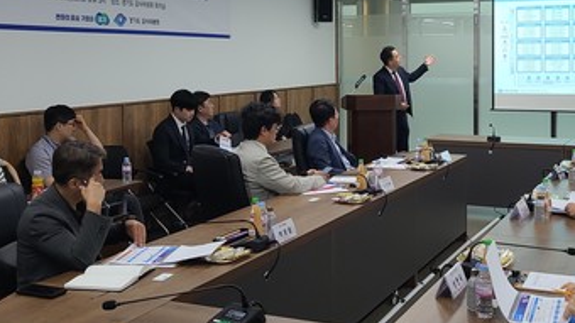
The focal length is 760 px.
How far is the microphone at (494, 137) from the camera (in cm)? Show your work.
Edges: (490, 122), (490, 153)
Physical span across the view ~ 32.6 cm
Span in the image = 153 - 122 = 31 px
Distance from the camera = focal length * physical span / span in the image = 760 * 32.6 / 31 = 799.2 cm
